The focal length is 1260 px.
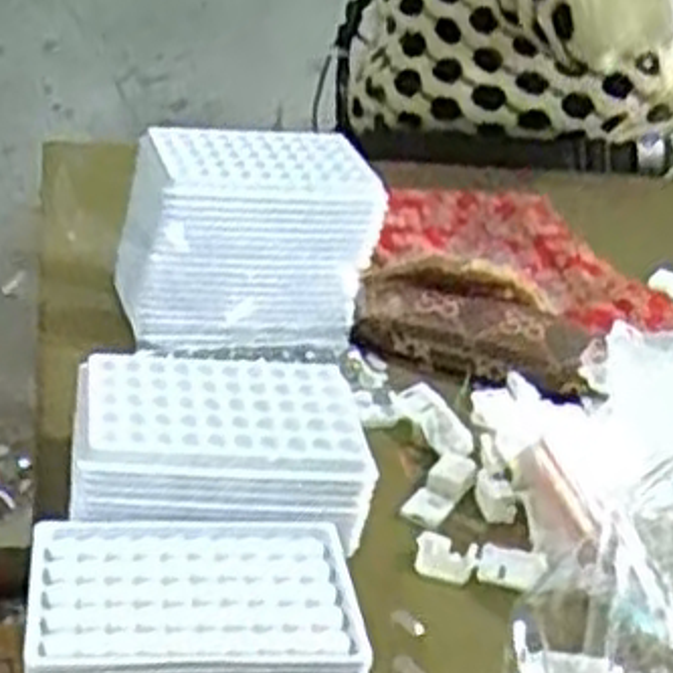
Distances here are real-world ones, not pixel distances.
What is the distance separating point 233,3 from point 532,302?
3.240 feet

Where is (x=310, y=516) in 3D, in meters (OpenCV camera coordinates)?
(-0.011, 0.078, 0.539)

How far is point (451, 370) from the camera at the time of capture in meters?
0.736

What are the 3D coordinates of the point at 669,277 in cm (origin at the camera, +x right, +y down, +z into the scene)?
(22.3, -3.8, 87.7)

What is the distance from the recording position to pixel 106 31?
62.32 inches

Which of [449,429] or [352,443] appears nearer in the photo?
[352,443]

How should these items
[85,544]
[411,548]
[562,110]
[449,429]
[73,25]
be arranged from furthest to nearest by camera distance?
1. [73,25]
2. [562,110]
3. [449,429]
4. [411,548]
5. [85,544]

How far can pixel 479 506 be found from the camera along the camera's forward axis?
2.006 ft

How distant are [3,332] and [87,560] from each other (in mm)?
1328

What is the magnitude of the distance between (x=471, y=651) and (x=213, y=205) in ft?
0.930

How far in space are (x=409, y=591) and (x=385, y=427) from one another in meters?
0.135

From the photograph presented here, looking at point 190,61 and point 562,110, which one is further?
point 190,61

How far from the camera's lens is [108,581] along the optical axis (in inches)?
19.57

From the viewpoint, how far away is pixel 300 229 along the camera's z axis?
697mm

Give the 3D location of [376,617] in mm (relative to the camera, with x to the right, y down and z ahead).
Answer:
(17, 119, 527)

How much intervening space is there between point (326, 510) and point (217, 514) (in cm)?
4.7

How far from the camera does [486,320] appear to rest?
2.362ft

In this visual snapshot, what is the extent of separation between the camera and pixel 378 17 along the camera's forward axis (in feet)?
4.001

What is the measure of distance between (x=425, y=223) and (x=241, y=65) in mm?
794

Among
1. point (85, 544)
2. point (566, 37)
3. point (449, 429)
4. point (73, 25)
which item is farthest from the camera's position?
point (73, 25)

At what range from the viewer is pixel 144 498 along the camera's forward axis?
1.734 ft

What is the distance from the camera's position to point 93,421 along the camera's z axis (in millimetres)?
537

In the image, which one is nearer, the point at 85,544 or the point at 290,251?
the point at 85,544
